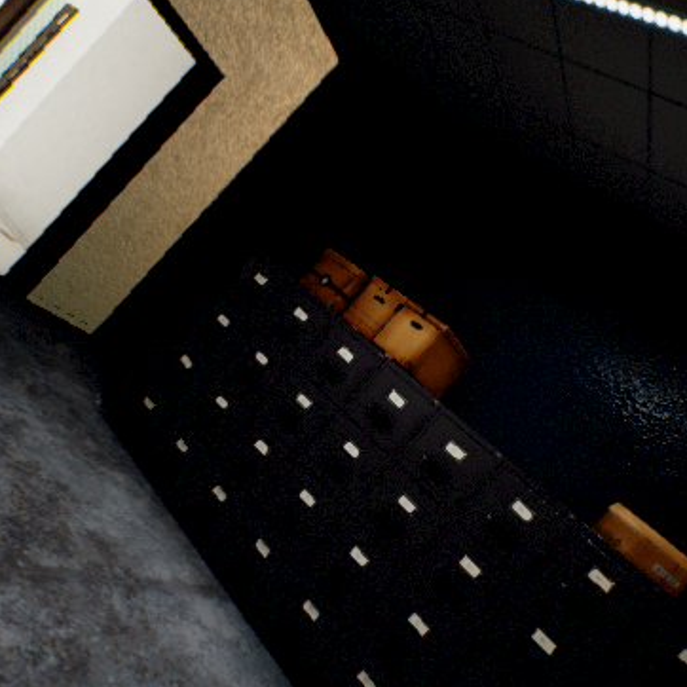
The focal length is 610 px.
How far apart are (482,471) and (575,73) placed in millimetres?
1968

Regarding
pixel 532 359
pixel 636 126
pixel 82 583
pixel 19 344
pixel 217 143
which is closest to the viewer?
pixel 82 583

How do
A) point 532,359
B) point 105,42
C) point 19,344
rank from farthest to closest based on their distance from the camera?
point 105,42 → point 19,344 → point 532,359

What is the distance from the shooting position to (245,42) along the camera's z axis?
15.3 ft

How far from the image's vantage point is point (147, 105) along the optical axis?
6.13 meters

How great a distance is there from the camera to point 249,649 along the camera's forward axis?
248 centimetres

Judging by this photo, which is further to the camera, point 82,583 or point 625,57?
point 625,57

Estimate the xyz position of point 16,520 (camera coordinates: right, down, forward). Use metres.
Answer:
(-1.13, 0.63, 2.15)

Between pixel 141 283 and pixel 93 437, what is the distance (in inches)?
81.5

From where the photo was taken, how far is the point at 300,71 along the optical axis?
5.03m

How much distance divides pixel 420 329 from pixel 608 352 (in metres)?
1.02

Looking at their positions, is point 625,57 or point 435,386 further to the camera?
point 435,386

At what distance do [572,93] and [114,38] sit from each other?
5.42m

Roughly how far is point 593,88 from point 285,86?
2695 mm

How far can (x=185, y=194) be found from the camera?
4965 millimetres

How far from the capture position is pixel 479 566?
92.5 inches

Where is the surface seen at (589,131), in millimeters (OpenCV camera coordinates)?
(1313, -1094, 3272)

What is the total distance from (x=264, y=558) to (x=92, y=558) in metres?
0.80

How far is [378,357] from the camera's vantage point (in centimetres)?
300

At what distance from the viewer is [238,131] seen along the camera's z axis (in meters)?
4.97

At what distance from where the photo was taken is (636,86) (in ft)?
9.02

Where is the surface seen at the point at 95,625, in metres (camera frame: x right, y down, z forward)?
(-0.80, 0.92, 1.94)
